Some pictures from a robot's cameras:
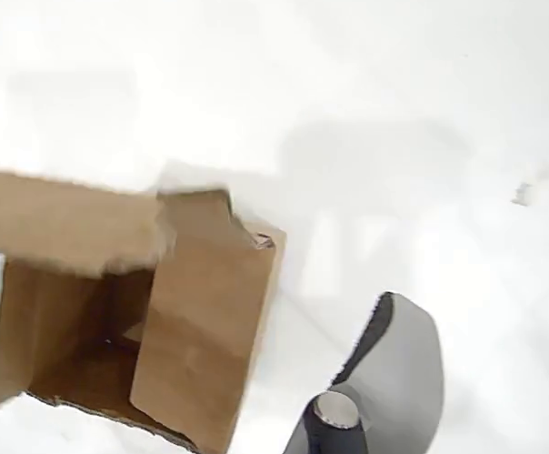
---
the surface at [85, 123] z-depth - 216 millimetres
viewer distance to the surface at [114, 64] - 214 millimetres
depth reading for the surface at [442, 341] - 222 millimetres
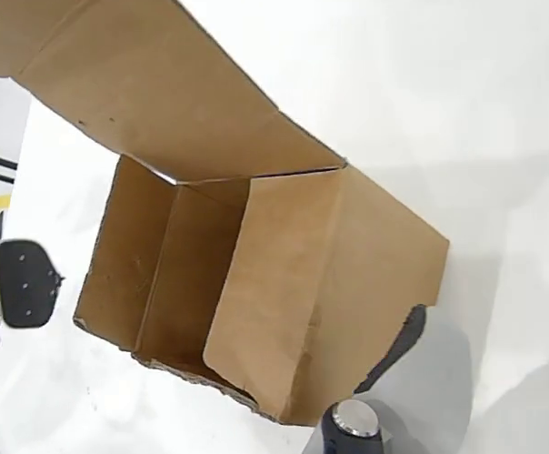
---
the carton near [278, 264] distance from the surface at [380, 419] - 78 millimetres
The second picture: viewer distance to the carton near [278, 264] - 153 millimetres
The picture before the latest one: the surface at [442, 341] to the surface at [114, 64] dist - 207 millimetres
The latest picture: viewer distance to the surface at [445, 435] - 82 millimetres
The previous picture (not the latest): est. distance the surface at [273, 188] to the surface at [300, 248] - 32 millimetres
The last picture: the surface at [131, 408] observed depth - 300 millimetres
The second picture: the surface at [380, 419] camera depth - 81 millimetres
